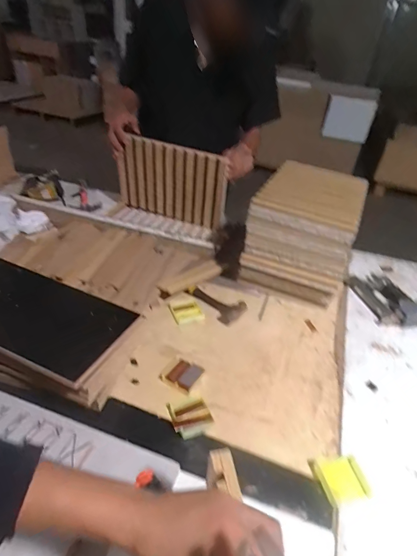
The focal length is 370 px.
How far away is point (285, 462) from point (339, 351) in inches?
11.57

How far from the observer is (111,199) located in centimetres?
119.5

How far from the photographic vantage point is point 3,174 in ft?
4.079

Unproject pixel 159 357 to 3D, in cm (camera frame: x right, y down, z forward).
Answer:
(-9.9, 16.0, 75.4)

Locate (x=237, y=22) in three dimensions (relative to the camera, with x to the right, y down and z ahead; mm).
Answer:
(88, -783, 1136)

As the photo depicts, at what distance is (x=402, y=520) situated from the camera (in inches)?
21.43

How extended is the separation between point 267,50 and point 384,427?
1.113 meters

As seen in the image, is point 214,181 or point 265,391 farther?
point 214,181

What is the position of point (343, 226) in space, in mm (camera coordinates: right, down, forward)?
(288, -109, 792)

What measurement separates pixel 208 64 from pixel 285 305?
83.8cm

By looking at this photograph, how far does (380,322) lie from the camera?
0.896 metres

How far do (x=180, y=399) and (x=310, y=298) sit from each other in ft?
1.379

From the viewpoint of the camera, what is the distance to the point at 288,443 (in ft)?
2.080

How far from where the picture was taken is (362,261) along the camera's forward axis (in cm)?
110.8

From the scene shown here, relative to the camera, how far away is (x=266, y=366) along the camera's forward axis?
0.774m

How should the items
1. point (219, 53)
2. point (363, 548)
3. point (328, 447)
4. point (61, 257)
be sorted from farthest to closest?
point (219, 53) > point (61, 257) > point (328, 447) > point (363, 548)

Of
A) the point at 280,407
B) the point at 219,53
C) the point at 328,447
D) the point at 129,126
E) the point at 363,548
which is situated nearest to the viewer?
the point at 363,548

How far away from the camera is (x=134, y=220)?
113.7cm

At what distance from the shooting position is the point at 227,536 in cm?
26.9

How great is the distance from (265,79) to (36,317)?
107.4cm

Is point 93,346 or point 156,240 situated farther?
point 156,240

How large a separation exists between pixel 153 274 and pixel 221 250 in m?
0.267

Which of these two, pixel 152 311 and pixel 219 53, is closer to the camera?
pixel 152 311
